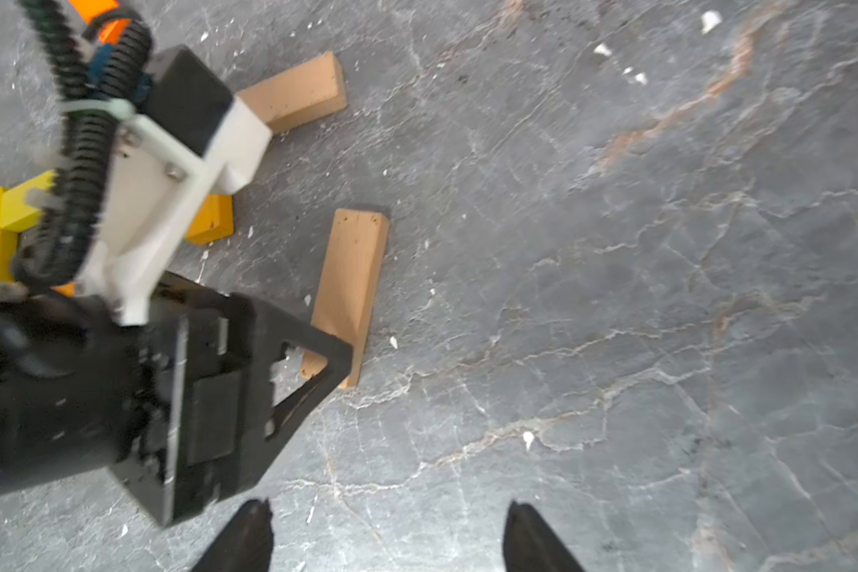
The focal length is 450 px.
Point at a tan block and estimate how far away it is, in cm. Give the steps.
Pixel: (360, 230)
Endpoints: (318, 291), (373, 302)
Apparent size = √((373 - 318)² + (302 - 291)²) = 56 px
True size ≈ 3.2 cm
Depth = focal length · true size / apparent size = 450 · 3.2 / 56 = 25.7 cm
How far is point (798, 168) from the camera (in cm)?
19.5
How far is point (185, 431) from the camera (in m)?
0.148
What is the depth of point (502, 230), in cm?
23.3
